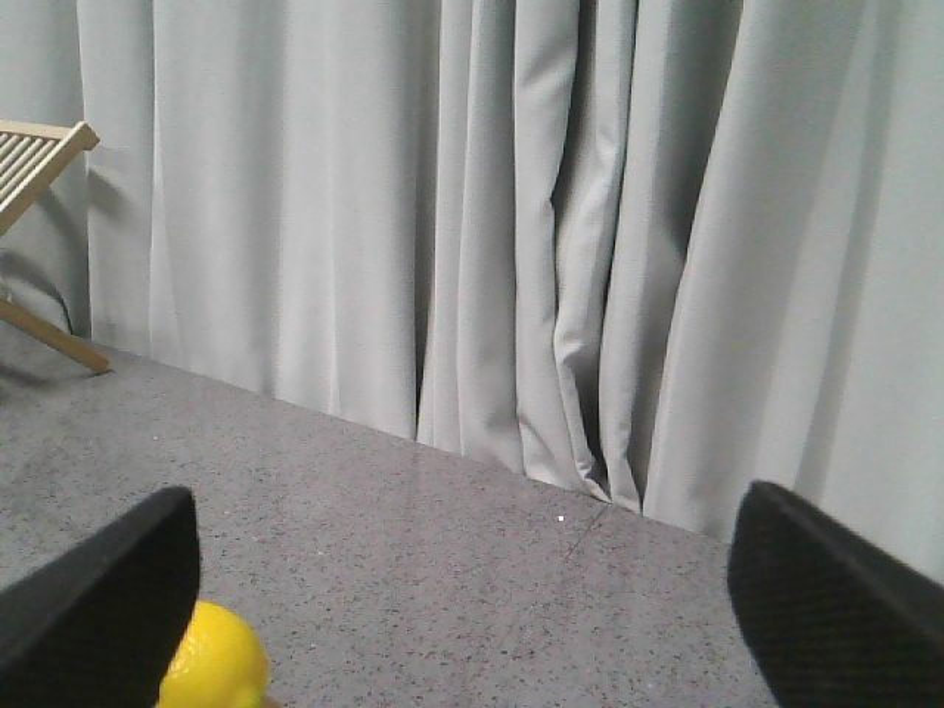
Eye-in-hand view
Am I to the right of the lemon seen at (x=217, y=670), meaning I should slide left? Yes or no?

yes

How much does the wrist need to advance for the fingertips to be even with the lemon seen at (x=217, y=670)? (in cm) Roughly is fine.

15

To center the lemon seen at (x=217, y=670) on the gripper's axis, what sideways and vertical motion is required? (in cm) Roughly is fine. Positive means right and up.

-11, -17

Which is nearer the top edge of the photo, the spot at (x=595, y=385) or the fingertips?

the spot at (x=595, y=385)

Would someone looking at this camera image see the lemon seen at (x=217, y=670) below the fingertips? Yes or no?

yes

